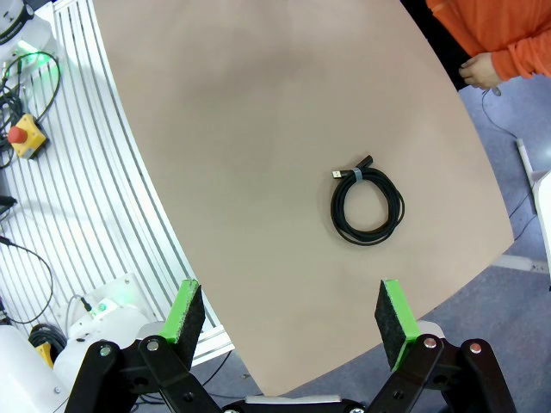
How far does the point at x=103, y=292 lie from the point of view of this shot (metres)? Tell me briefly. In camera coordinates, the point at x=103, y=292 has a depth of 0.580 m.
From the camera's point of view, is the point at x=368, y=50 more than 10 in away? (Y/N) Y
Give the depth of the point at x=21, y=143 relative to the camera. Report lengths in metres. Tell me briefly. The camera sees the point at x=21, y=143 at a depth of 0.514 m.
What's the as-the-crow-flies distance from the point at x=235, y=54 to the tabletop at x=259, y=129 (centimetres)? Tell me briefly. Going straight from the point at x=235, y=54 to the tabletop at x=259, y=129 covers 14.6 cm.
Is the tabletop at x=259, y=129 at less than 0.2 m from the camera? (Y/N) N
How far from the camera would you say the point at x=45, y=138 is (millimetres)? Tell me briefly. In camera coordinates, the point at x=45, y=138 has a depth of 566 mm.
